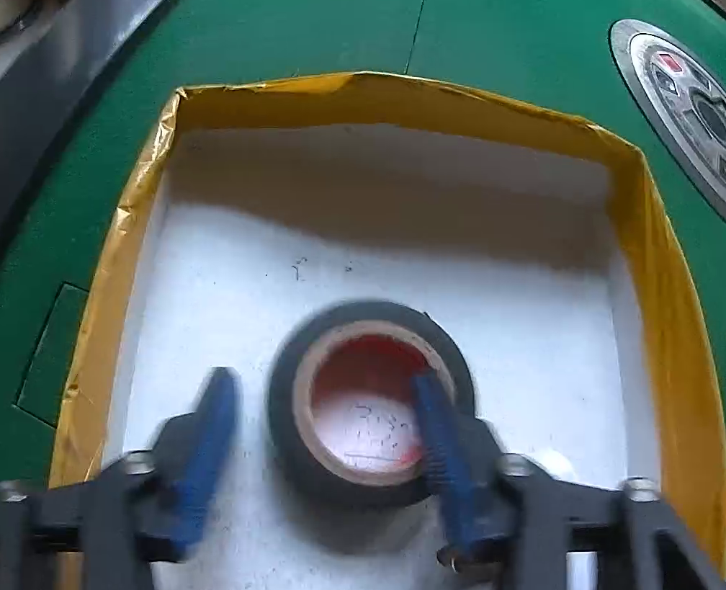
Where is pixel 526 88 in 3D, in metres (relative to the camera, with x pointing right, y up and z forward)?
(0.090, 0.108, 0.209)

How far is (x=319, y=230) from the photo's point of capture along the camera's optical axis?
150mm

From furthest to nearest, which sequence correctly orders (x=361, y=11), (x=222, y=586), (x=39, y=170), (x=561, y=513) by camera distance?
(x=361, y=11)
(x=39, y=170)
(x=222, y=586)
(x=561, y=513)

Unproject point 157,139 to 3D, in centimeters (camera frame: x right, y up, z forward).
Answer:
(-6.3, 4.7, 12.0)

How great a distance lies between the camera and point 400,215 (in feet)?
0.52

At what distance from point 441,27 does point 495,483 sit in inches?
8.98

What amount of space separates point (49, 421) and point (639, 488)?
16.2 centimetres

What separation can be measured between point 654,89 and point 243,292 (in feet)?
1.02

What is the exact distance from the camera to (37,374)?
0.12 meters

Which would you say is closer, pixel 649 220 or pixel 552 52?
pixel 649 220

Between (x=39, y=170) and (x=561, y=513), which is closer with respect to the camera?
(x=561, y=513)

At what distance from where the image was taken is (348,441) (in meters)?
0.13

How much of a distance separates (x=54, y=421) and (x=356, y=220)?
4.89 inches

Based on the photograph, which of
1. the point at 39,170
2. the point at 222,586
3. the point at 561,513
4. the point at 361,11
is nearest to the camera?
the point at 561,513

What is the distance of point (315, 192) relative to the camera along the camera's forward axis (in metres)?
0.15

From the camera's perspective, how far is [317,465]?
0.11m

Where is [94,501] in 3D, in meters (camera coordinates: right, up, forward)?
(-0.048, -0.039, 0.065)

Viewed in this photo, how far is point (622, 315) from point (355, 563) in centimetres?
13.4

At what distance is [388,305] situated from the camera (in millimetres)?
137

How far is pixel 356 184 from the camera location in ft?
0.52

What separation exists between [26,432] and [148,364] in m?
0.05

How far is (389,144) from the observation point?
0.494ft
